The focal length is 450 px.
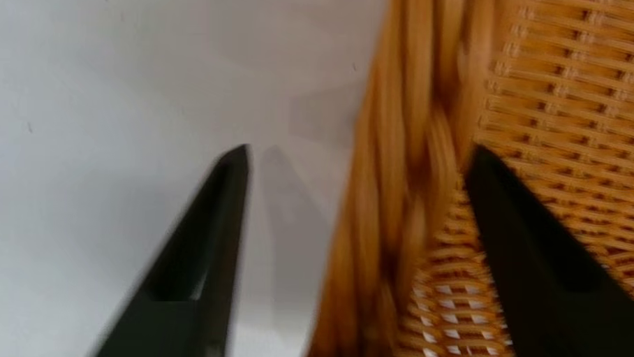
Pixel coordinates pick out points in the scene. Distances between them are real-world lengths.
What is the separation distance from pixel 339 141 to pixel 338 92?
0.02 metres

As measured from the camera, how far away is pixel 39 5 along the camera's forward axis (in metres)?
0.12

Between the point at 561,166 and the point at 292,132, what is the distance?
10.5 cm

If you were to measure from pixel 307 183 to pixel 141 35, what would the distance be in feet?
0.22

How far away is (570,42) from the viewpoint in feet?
0.49

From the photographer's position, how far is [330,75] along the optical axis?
0.14 m

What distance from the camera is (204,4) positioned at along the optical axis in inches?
5.00

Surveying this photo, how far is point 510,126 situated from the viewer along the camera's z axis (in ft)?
0.53

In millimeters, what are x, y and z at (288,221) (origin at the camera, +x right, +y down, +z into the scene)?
(-10, 15, 160)

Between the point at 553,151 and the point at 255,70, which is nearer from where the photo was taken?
the point at 255,70

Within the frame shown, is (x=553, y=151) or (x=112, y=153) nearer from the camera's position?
(x=112, y=153)

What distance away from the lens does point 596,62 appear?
15.4 centimetres

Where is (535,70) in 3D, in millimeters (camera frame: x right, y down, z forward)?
(75, -37, 151)

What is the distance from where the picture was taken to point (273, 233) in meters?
0.16

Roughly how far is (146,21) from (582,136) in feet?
0.51

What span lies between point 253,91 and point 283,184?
3.3 cm

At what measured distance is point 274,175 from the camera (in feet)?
0.51

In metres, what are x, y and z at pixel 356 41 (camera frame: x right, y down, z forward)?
(0.012, -0.043, 0.141)

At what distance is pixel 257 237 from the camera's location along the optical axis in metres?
0.17

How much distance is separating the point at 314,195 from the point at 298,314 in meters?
0.06
